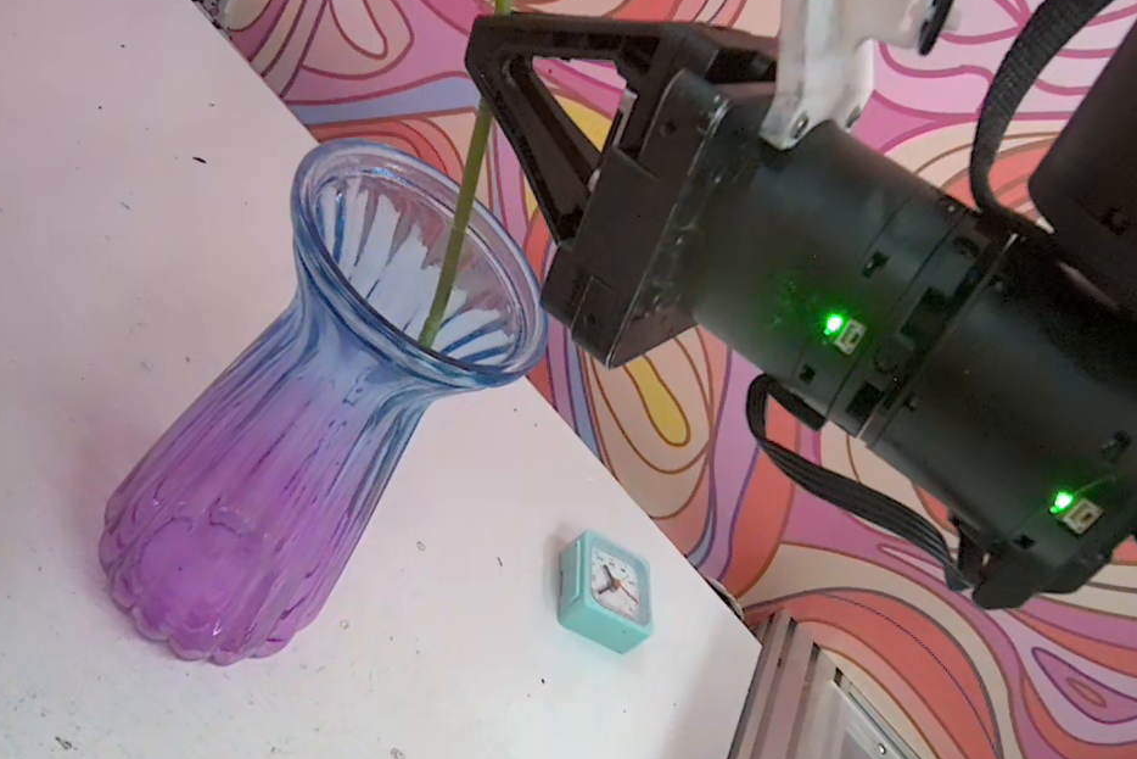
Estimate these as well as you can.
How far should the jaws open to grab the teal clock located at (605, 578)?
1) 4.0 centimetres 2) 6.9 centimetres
2
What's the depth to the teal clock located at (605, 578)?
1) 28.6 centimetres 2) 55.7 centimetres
2
